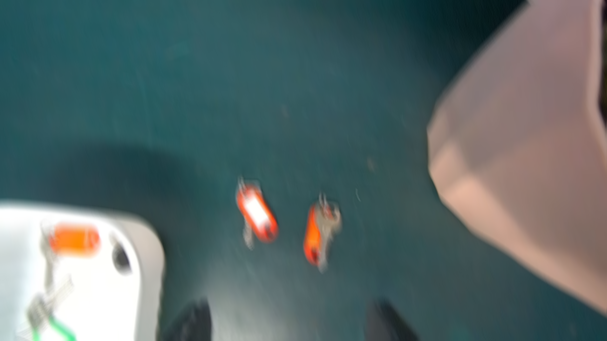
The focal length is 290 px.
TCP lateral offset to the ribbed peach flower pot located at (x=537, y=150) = right 10 cm
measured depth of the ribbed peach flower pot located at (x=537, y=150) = 12 cm
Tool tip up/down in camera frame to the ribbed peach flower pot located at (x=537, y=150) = up
